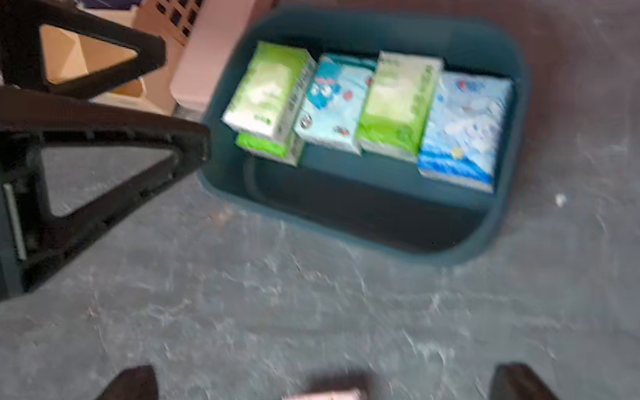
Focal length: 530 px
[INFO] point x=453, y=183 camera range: 15.4 in.
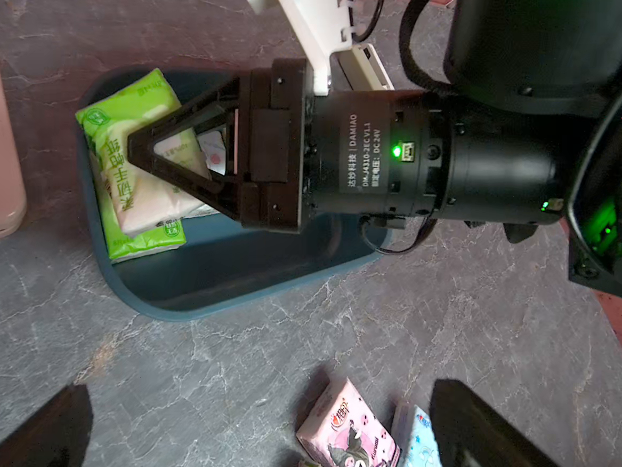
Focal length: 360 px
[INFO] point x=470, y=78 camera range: 5.1 in.
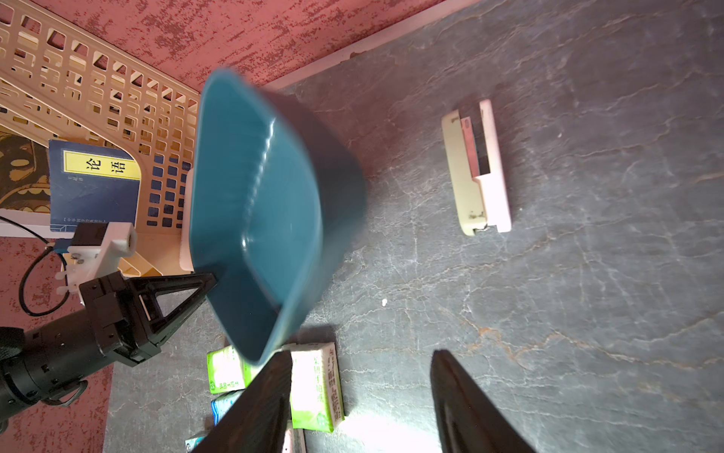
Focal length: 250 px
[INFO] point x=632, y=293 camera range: 6.9 in.
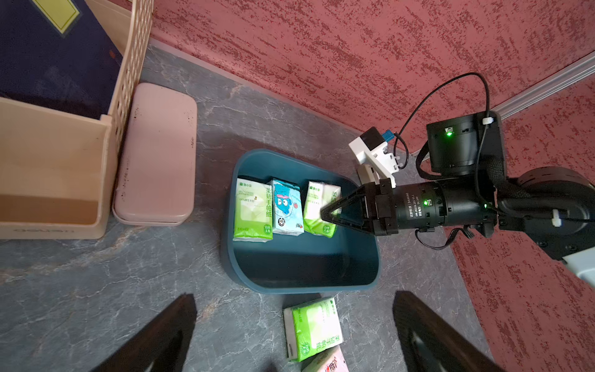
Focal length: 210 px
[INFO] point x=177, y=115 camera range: 10.4 in.
